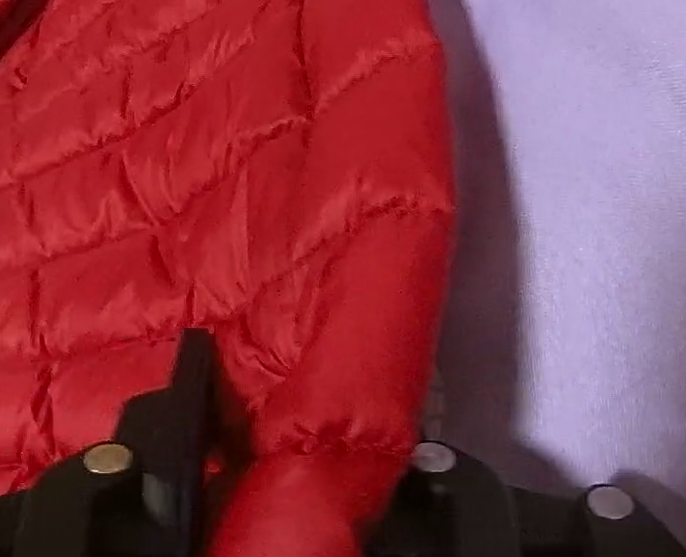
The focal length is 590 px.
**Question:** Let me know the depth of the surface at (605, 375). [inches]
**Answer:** 4.0

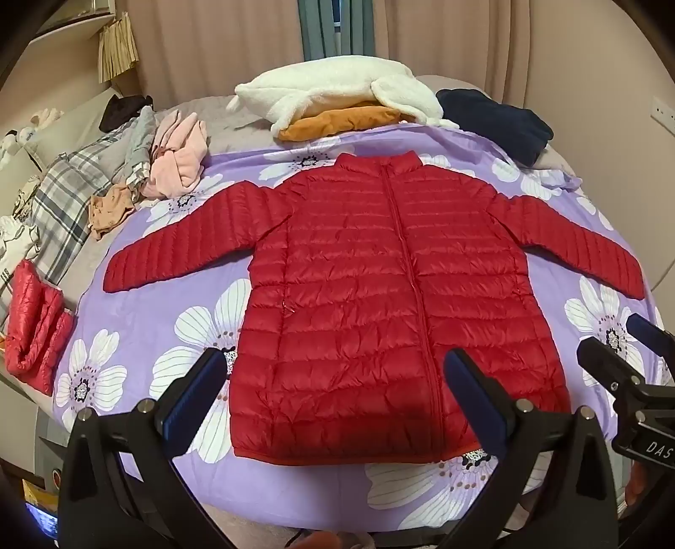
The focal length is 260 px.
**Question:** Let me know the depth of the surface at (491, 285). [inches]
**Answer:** 12.3

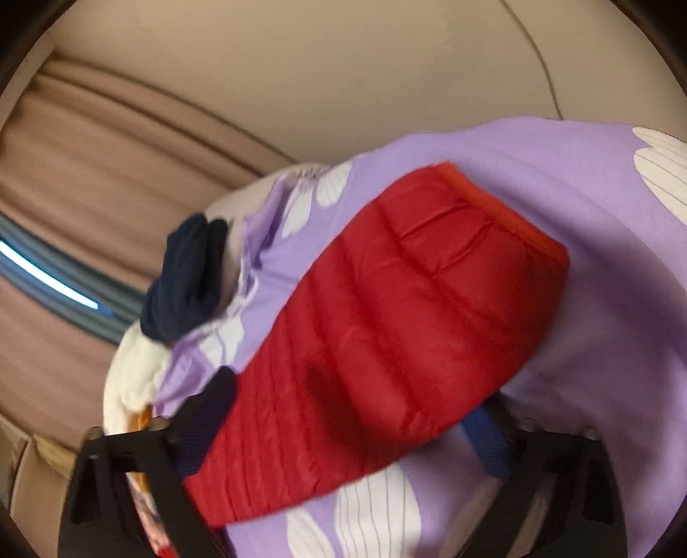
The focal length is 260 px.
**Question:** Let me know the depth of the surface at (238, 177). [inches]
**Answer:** 43.7

